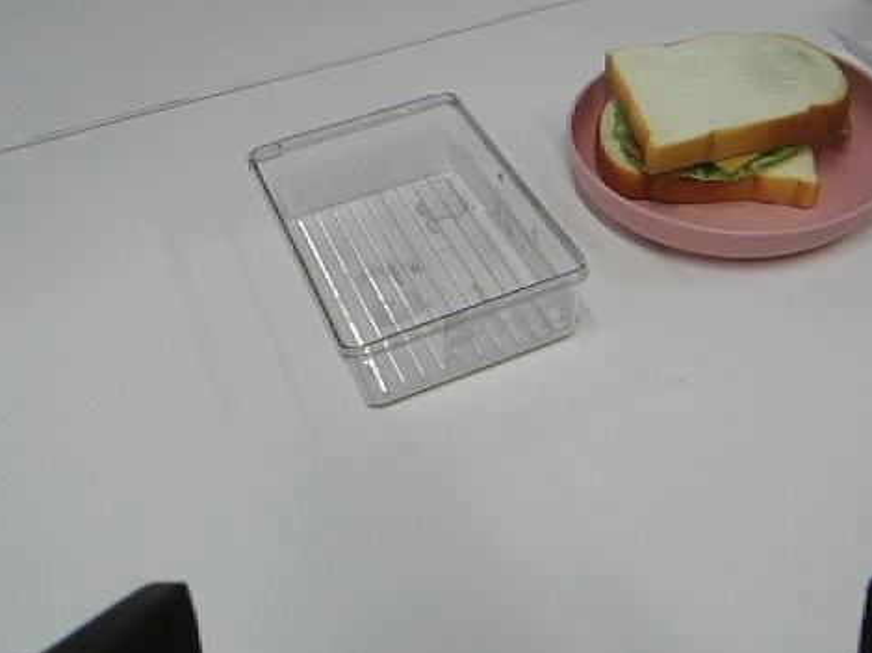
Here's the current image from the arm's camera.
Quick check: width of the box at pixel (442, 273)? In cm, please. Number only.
13.6
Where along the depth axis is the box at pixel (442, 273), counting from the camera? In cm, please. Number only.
53.8
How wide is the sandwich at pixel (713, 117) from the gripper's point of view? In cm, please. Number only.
14.9
